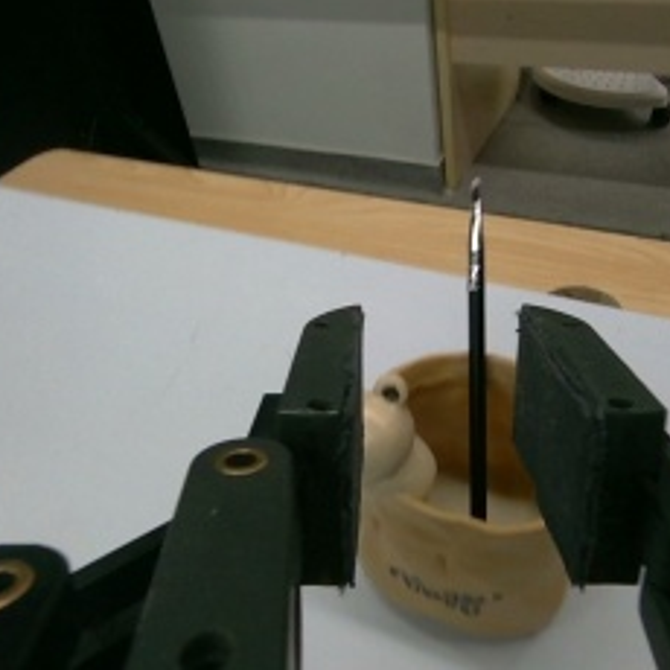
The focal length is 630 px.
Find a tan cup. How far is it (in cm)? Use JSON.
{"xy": [470, 572], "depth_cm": 19.0}
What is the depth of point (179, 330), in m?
0.371
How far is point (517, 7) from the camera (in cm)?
125.9
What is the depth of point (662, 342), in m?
0.319
